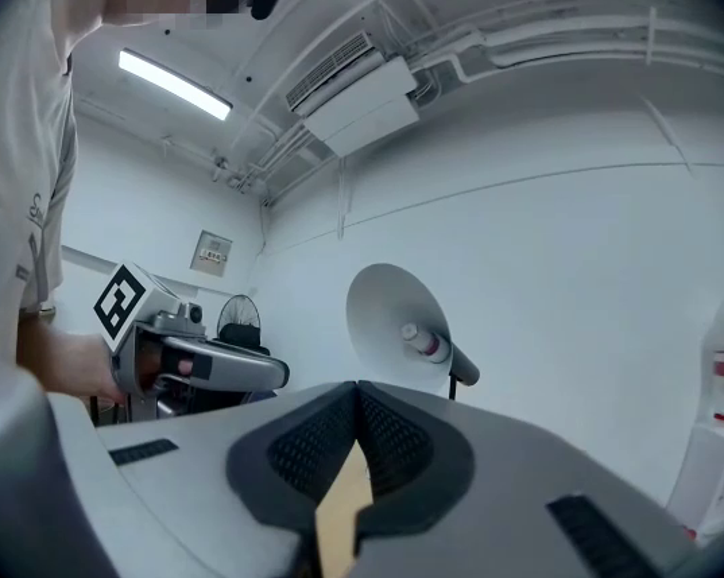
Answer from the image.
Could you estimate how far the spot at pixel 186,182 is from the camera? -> 2.00 m
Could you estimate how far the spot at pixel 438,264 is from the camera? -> 1.15 m
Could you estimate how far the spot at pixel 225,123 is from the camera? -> 1.60 m
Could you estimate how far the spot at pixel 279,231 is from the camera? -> 2.61 m
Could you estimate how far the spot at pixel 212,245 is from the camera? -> 2.34 m
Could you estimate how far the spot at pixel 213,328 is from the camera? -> 2.33 m
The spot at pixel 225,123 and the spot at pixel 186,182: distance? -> 1.01 m
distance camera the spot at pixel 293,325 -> 1.89 m
